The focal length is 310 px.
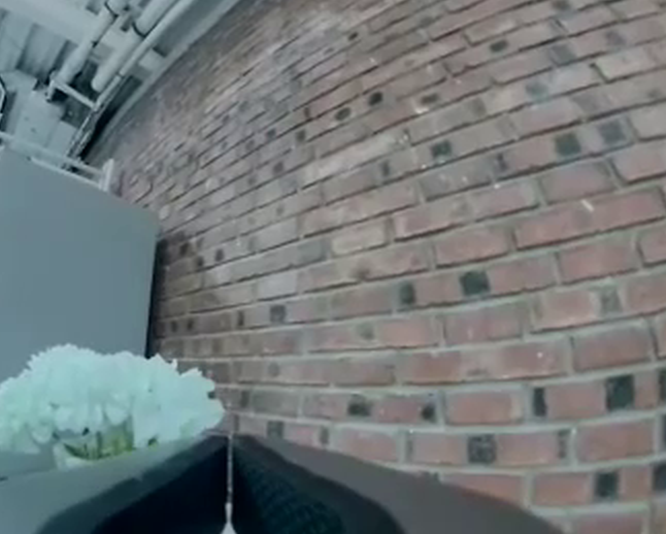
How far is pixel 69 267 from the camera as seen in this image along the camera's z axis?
0.545 meters

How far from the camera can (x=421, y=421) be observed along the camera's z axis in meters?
0.449

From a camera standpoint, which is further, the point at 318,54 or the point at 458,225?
the point at 318,54

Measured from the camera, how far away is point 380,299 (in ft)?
1.741

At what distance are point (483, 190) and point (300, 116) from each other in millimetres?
460

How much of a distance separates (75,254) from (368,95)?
76.7 cm

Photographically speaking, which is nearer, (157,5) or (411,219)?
(411,219)

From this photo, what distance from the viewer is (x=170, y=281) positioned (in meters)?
0.827

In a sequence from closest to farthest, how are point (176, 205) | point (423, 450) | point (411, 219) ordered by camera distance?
point (423, 450), point (411, 219), point (176, 205)

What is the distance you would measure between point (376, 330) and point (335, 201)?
263 millimetres

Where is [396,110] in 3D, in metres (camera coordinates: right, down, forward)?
(0.137, -0.305, 0.603)

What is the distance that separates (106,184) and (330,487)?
1.562 m

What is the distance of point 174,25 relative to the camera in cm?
117.8

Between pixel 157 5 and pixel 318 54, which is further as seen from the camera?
pixel 157 5

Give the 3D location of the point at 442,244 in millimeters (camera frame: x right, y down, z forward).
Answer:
(173, -35, 507)

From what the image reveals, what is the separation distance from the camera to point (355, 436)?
19.04 inches

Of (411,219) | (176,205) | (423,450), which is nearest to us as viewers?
(423,450)

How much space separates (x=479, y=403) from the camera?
422 mm

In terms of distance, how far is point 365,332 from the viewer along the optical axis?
0.527 m

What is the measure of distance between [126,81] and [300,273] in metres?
1.837

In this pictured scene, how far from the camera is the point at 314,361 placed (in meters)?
0.554

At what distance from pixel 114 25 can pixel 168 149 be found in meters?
0.829

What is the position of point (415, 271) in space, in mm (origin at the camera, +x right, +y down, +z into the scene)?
(132, 6, 515)
